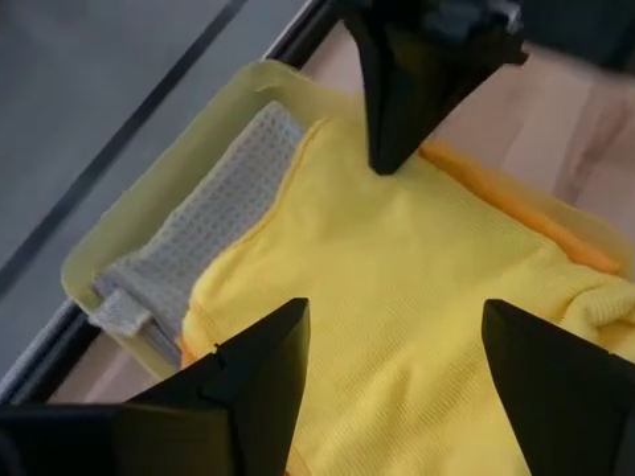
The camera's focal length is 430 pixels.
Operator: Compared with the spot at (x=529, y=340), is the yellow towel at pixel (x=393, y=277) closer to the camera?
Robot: No
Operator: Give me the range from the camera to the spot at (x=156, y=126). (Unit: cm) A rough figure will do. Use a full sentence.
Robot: The spot at (x=156, y=126) is at a depth of 164 cm.
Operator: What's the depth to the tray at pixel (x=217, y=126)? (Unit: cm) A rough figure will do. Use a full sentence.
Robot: Looking through the camera, the tray at pixel (x=217, y=126) is about 30 cm away.
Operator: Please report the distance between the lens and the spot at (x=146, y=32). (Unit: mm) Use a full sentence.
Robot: In this image, the depth of the spot at (x=146, y=32) is roughly 1896 mm.
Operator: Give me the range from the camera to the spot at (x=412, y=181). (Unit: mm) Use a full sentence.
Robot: The spot at (x=412, y=181) has a depth from the camera of 219 mm.
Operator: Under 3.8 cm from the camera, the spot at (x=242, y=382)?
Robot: No
